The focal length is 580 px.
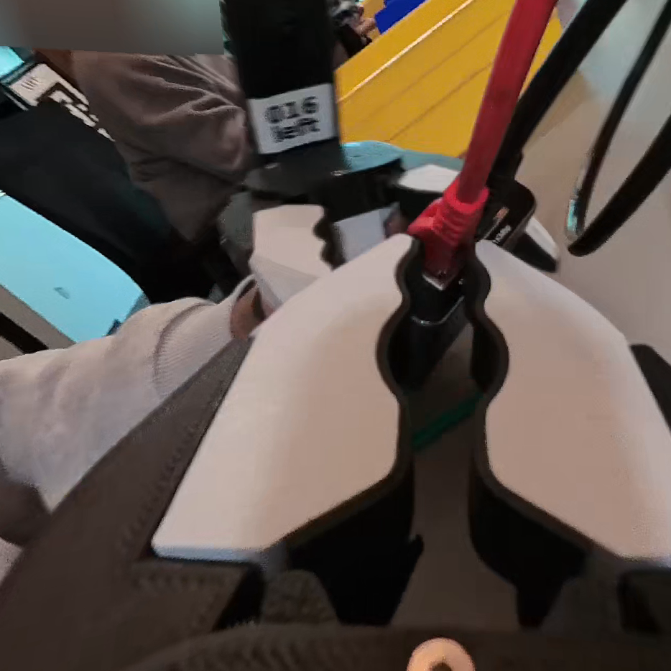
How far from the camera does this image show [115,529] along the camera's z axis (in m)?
0.075

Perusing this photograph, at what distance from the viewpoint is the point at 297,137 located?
28.1 cm

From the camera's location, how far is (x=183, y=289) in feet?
4.341

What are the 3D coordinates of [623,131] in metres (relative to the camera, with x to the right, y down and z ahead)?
(0.188, -0.132, 0.335)

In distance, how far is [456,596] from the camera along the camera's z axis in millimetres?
202

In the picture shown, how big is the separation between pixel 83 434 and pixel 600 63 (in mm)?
464

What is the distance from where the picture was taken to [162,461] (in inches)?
3.22

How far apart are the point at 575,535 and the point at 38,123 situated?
1.552 meters

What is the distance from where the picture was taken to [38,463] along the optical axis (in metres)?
0.395

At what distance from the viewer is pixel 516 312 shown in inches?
3.89

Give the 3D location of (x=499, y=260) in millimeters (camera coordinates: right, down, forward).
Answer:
(34, -16, 113)

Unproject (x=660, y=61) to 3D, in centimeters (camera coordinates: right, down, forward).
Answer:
(23.7, -20.0, 36.6)

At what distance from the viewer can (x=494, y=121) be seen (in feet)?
0.354

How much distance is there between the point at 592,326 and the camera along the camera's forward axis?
0.308ft

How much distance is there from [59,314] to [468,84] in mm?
4318
